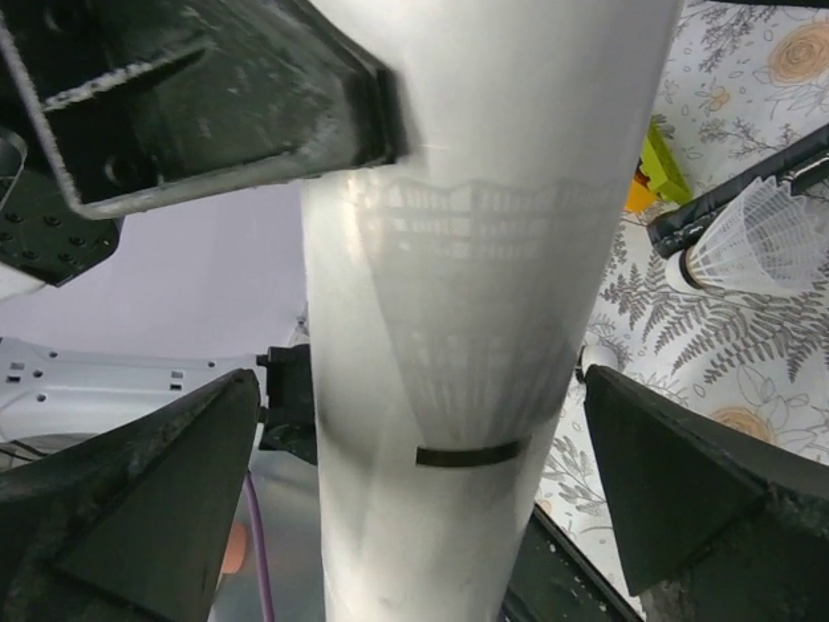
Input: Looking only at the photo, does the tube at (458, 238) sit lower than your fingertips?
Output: no
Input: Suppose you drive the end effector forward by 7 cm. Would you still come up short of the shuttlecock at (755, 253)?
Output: yes
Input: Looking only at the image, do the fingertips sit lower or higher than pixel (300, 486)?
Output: higher
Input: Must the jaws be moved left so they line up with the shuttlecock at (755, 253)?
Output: no
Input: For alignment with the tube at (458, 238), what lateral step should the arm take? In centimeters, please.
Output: right by 0.6 cm
